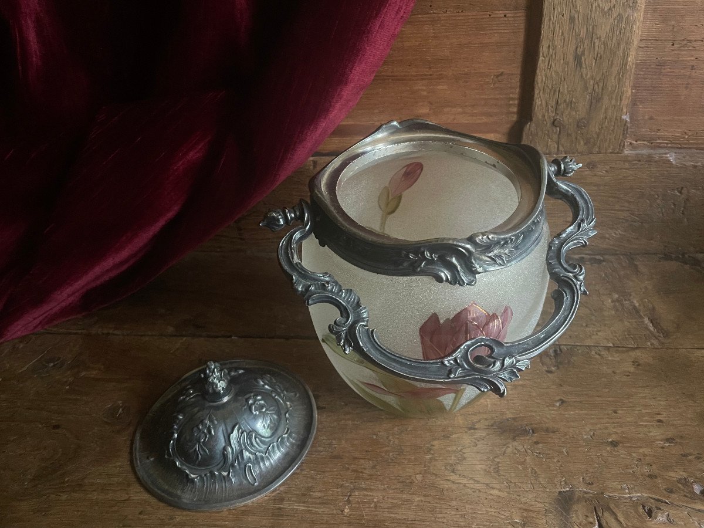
For the frosted glass jar body seen at (420, 300), the width is 6.3 in.
In this image, the depth of the frosted glass jar body seen at (420, 300) is roughly 18.7 in.
